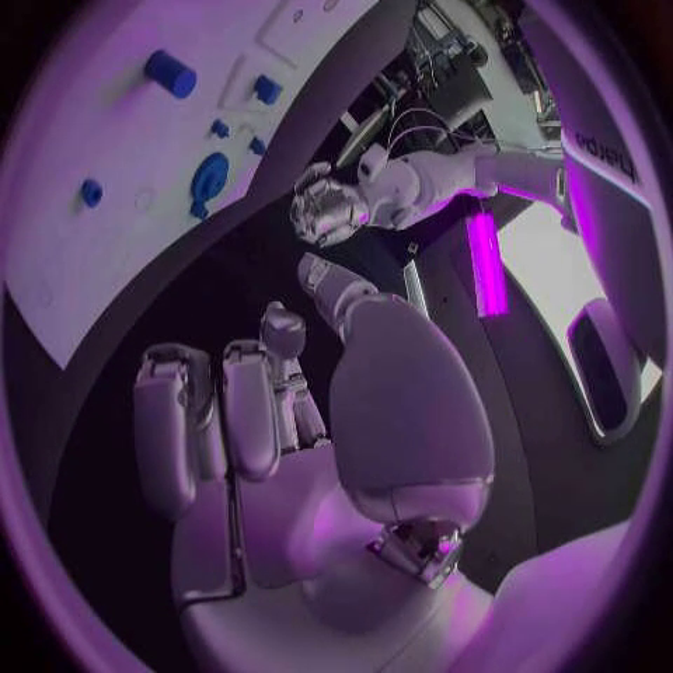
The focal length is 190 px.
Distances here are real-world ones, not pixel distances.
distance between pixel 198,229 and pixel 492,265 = 95.0 cm.
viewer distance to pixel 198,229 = 27.4 cm.
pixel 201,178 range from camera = 17.1 cm.
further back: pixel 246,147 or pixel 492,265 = Pixel 492,265.
